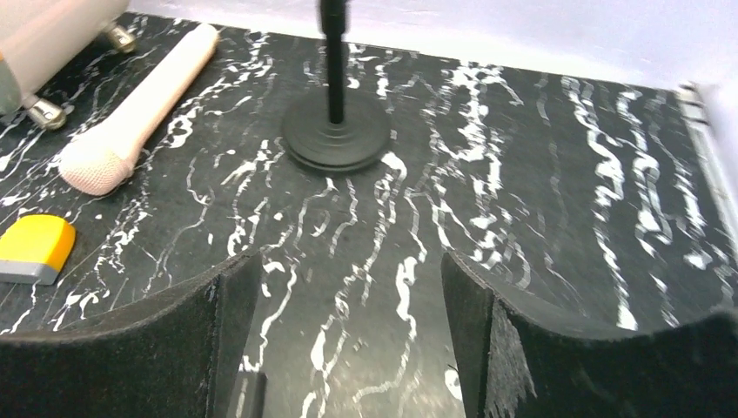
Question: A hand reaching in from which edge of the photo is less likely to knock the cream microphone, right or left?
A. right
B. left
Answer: A

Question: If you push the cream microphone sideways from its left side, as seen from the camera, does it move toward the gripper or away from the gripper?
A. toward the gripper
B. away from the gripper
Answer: A

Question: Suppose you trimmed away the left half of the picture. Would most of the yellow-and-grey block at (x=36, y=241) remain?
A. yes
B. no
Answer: B

